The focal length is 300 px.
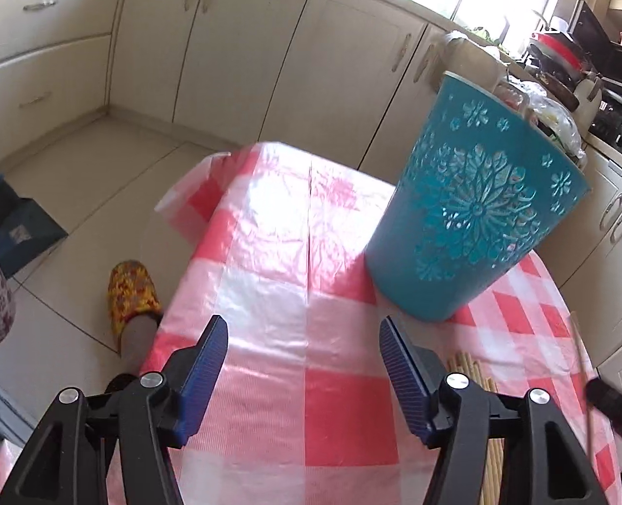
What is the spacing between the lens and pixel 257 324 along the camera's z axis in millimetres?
167

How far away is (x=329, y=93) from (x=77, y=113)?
1.009m

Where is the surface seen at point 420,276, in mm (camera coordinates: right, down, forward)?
(76, 17, 200)

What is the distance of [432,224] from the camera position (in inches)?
7.12

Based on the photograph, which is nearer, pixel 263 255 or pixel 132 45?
pixel 263 255

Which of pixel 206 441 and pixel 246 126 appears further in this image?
pixel 246 126

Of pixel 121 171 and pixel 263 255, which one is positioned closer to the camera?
pixel 263 255

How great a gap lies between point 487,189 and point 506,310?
200 mm

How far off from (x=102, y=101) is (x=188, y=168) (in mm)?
591

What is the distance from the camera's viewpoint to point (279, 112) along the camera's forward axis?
37.87 inches

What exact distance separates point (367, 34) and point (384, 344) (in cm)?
95.8

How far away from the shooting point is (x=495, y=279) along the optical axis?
0.623ft

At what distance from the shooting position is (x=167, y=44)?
826 mm

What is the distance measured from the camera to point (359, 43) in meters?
0.765

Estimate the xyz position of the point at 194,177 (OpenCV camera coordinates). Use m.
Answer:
(-0.153, -0.098, 0.366)

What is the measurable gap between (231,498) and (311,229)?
0.660ft

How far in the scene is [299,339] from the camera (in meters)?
0.170

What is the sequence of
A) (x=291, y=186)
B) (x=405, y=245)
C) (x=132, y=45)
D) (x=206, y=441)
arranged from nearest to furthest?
1. (x=206, y=441)
2. (x=405, y=245)
3. (x=291, y=186)
4. (x=132, y=45)

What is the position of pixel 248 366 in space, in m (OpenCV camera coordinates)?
(-0.032, 0.059, 0.146)

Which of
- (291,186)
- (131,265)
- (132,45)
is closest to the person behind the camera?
(291,186)

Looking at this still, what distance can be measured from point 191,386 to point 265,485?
0.236ft

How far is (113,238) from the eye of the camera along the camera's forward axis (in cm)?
67.0

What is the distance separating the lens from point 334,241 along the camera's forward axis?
0.817 ft
